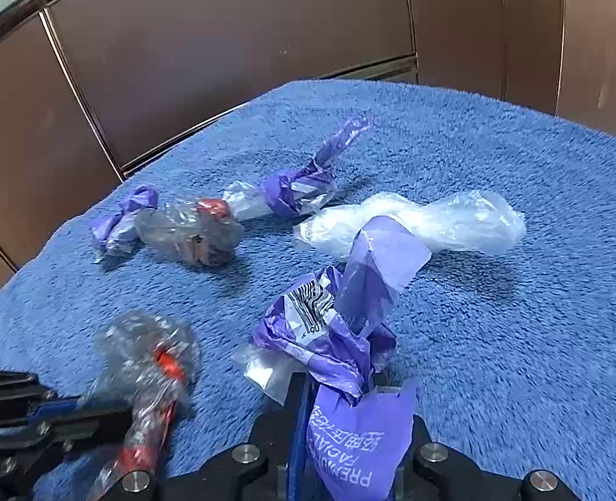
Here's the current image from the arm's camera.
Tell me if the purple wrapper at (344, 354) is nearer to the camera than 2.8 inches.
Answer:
No.
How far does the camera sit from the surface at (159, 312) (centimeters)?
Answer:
That's 20.2 centimeters.
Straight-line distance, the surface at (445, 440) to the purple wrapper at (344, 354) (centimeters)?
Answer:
Close to 5.3 centimeters.
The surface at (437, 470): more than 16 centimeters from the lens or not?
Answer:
No.
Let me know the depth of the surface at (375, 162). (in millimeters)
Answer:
Close to 259 millimeters.
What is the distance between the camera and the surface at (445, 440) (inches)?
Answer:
4.5 inches, roughly.
